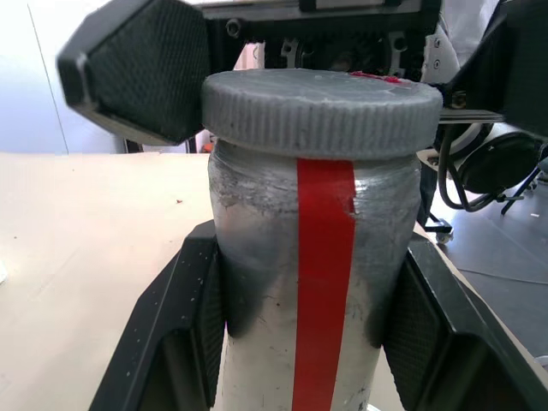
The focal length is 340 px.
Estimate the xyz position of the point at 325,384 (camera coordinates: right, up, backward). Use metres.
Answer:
(0.012, -0.041, -0.076)

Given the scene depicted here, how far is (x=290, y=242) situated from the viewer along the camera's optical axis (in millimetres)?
60

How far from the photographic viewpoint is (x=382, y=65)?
105mm

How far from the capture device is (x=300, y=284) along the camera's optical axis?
6.3 centimetres

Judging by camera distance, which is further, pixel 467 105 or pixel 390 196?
pixel 467 105

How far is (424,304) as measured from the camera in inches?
2.44

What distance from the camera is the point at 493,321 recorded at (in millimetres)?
58

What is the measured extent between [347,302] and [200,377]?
31 millimetres

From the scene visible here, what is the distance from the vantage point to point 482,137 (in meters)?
0.264

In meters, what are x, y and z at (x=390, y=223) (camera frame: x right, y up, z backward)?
(0.021, -0.003, -0.061)

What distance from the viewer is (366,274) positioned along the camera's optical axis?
2.51 inches

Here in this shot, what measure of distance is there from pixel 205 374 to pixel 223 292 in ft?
0.061

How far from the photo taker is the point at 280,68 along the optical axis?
105 mm

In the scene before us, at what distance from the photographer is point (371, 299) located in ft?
0.221

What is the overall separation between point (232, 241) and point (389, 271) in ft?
0.103

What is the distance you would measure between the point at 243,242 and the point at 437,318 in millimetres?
37

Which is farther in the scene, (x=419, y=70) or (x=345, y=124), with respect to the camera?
(x=419, y=70)

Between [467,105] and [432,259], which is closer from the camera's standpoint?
[432,259]

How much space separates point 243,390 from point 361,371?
0.096 feet

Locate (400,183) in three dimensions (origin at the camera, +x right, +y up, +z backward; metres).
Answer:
(0.023, 0.004, -0.061)

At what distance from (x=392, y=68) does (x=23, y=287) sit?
1.173 feet
